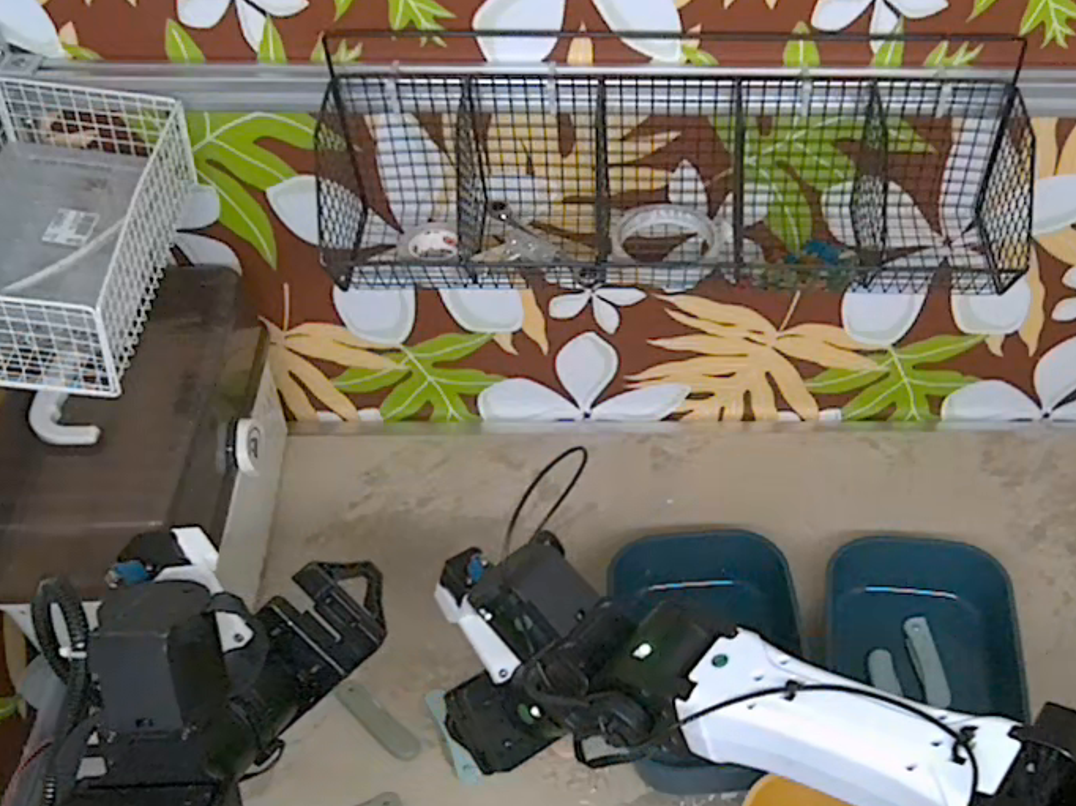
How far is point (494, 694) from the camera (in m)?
0.79
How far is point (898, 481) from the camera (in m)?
1.19
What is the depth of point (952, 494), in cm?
117.7
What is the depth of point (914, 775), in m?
0.56
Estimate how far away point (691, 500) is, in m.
1.17
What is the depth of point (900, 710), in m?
0.59
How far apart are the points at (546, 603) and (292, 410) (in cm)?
67.6
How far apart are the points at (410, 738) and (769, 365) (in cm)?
53.0
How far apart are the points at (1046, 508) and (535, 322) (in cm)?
54.9
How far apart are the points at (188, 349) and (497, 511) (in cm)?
32.6
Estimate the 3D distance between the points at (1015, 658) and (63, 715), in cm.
72.1
